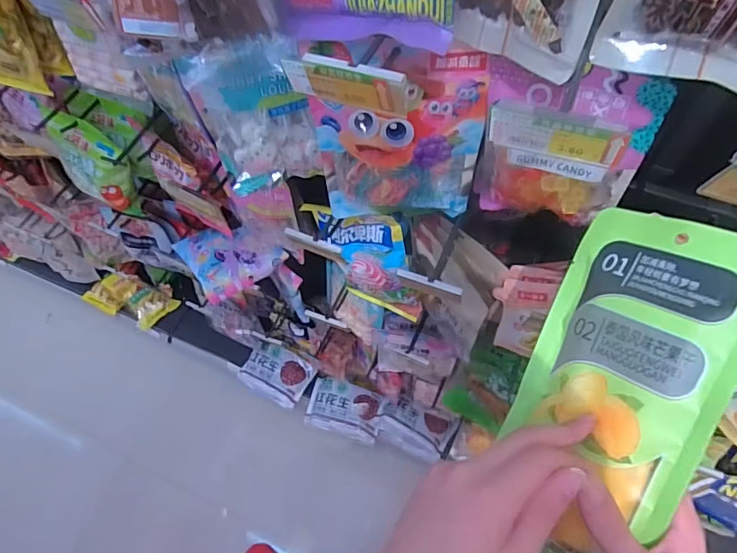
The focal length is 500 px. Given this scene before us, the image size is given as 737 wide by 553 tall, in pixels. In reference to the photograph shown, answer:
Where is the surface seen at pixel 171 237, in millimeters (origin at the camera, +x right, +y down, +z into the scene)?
(-426, -84, 1071)

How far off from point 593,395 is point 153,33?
0.41 meters

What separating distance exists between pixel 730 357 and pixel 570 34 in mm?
237

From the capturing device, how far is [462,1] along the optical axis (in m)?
0.38

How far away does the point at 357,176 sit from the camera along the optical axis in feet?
1.86

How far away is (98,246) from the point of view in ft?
3.99

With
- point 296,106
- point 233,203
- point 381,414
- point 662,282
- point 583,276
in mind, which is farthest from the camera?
point 381,414

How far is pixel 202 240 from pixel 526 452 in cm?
78.2

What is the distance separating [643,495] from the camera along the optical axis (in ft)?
1.01

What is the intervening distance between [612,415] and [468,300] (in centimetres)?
32.4

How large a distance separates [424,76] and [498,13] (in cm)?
8.5

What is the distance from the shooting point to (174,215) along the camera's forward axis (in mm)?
1084

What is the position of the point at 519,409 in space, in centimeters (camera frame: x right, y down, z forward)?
(11.5, 10.1, 37.8)

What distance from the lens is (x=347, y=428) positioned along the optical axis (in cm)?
135.2

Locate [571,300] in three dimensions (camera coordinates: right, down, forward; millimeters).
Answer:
(148, 18, 362)

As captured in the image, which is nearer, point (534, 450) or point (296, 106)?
point (534, 450)

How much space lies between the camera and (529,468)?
28.1cm

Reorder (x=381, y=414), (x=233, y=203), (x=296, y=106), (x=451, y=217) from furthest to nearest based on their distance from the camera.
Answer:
1. (x=381, y=414)
2. (x=233, y=203)
3. (x=451, y=217)
4. (x=296, y=106)

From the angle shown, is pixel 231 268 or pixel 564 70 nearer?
pixel 564 70

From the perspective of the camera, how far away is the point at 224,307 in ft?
4.18

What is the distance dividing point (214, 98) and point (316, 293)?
0.62 meters

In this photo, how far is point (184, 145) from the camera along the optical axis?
0.83 m

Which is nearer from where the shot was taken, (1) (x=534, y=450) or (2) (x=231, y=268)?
(1) (x=534, y=450)
